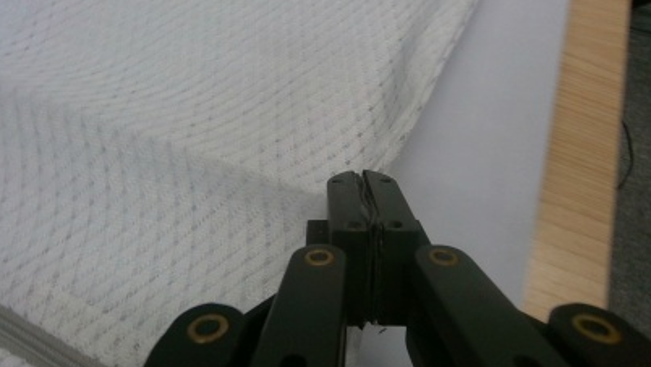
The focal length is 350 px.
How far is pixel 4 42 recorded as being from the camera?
0.18 m

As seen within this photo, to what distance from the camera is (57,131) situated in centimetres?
15.8

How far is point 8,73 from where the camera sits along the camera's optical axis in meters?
0.17

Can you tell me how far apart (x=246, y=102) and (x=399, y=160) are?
7.5 centimetres

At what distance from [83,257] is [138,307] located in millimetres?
32

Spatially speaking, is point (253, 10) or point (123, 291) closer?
point (123, 291)

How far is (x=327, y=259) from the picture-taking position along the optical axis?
72mm

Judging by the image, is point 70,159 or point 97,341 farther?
point 70,159

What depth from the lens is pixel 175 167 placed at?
0.14 meters

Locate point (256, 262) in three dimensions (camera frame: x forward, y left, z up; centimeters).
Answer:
(11.9, 2.3, -2.7)

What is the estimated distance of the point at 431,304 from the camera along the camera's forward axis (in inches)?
2.45

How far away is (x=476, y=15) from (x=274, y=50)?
116 millimetres

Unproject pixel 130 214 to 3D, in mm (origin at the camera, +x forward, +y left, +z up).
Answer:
(135, 75, -12)

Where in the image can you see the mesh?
[188,109]

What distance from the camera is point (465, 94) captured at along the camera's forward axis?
0.576ft

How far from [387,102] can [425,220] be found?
0.181ft

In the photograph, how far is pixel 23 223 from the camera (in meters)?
0.13

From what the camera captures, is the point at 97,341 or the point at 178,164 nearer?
the point at 97,341
